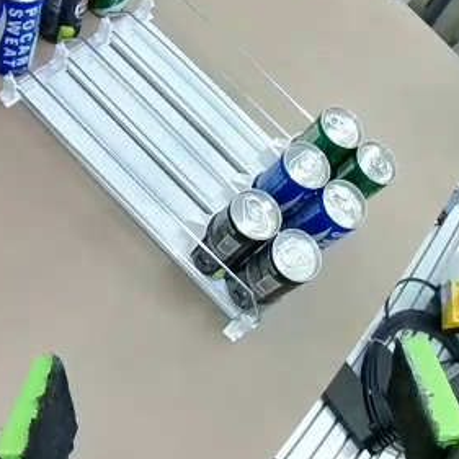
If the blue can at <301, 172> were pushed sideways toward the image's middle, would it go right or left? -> Left
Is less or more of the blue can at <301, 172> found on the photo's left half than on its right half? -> Less
